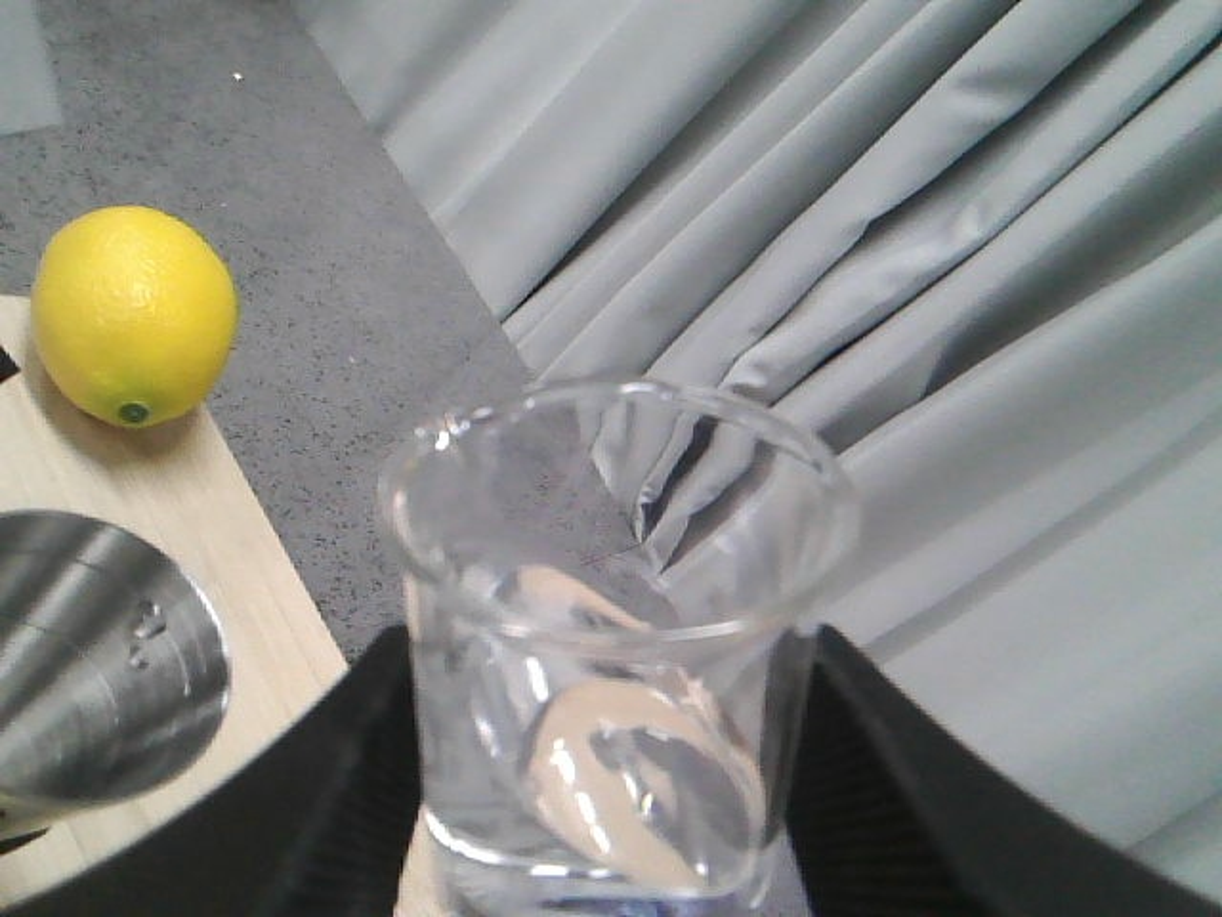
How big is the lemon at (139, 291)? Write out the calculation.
Actual size ≈ 7.7 cm
Edges: (97, 417), (166, 212)
Size in pixels = sqrt((166 - 97)^2 + (417 - 212)^2) = 216 px
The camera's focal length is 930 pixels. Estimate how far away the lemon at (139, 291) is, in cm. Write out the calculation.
Distance from the camera = focal length * actual size / size in pixels = 930 * 7.7 / 216 = 33.2 cm
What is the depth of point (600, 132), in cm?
66.8
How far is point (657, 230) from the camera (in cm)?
64.6
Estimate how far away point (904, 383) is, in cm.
57.7
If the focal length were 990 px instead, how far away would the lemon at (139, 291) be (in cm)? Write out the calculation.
Distance from the camera = focal length * actual size / size in pixels = 990 * 7.7 / 216 = 35.3 cm
